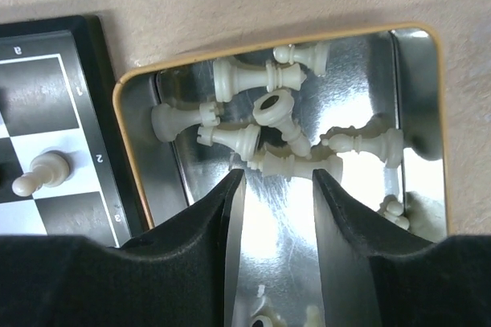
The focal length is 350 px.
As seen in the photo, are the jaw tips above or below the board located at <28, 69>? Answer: below
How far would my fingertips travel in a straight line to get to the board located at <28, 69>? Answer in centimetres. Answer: approx. 11.5 cm
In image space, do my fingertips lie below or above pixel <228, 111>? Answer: below
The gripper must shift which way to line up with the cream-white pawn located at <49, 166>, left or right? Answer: left
